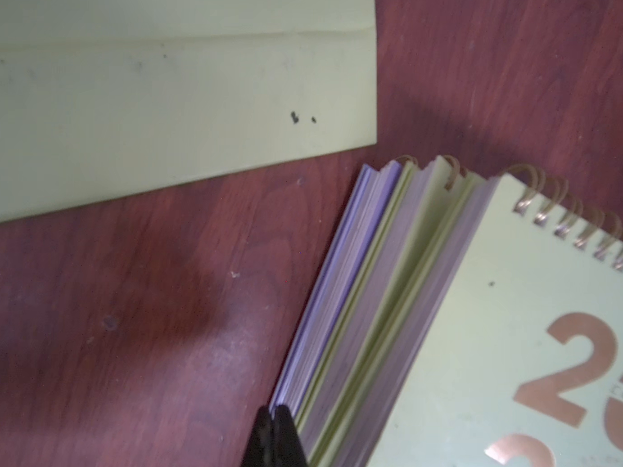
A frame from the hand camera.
[INFO] less depth (pixel (21,200) vs pixel (585,57)): Pixel (21,200)
[INFO] estimated depth of pixel (189,102): 9 centimetres
[INFO] distance between pixel (278,302) and pixel (189,102): 8 centimetres
[INFO] pixel (227,128) camera distance: 10 centimetres
[INFO] 3D dist pixel (543,462) to pixel (21,200): 20 centimetres
